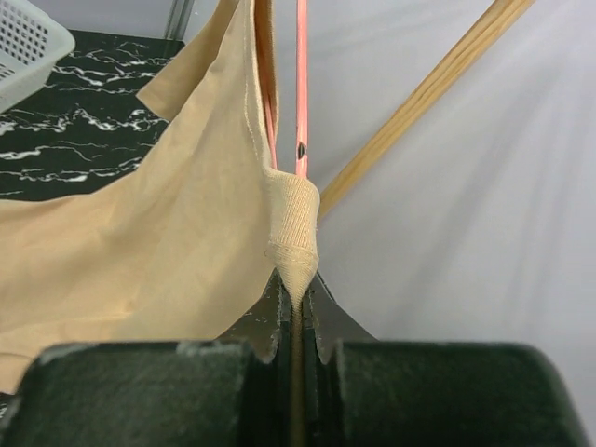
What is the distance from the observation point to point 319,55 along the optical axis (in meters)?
0.592

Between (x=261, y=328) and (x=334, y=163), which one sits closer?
(x=261, y=328)

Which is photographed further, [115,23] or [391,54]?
[115,23]

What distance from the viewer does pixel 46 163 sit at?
553mm

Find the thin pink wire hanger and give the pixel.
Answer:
(301, 84)

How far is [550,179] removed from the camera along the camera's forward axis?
0.414 metres

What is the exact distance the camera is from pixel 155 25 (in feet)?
2.668

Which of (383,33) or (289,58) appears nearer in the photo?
(383,33)

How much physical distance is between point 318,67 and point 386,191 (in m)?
0.235

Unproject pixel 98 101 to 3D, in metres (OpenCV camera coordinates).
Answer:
(-0.371, -0.229, 0.658)

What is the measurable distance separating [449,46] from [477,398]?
0.514 metres

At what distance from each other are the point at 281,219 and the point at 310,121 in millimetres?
552

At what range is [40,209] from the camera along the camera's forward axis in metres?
0.513

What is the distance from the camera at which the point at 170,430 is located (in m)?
0.030

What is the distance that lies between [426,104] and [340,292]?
41.2cm

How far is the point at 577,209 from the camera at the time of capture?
1.326ft

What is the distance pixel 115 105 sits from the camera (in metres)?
0.673

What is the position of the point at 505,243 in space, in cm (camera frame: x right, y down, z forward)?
(26.2, 2.1, 46.7)
